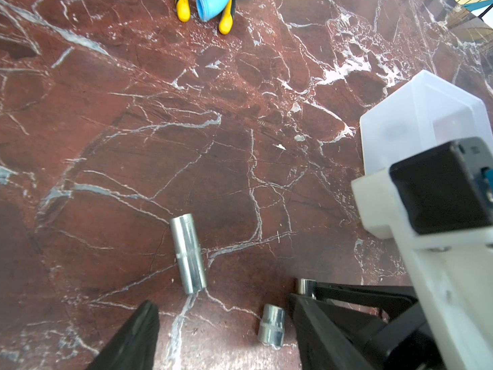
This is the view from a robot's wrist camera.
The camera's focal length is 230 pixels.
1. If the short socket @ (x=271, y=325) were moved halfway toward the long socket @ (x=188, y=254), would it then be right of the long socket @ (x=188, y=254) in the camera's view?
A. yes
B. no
A
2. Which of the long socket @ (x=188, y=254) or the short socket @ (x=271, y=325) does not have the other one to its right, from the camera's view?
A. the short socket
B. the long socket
A
